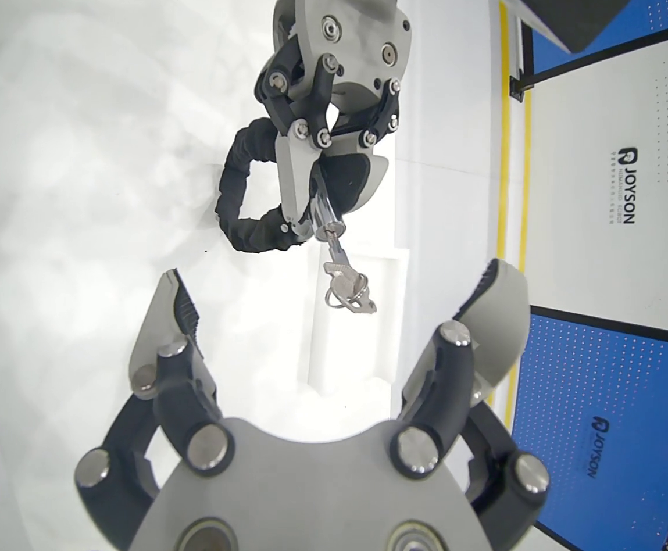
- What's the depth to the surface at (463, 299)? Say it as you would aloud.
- one hundred seventy-eight centimetres
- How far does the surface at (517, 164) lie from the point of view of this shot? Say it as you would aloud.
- one hundred ninety-five centimetres
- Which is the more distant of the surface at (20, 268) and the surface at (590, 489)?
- the surface at (590, 489)
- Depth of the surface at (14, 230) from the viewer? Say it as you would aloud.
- twenty-seven centimetres
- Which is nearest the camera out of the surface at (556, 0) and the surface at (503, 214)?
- the surface at (556, 0)
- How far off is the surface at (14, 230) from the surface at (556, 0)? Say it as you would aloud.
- forty-seven centimetres
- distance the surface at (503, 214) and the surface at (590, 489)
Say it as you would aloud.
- one hundred eighty-five centimetres
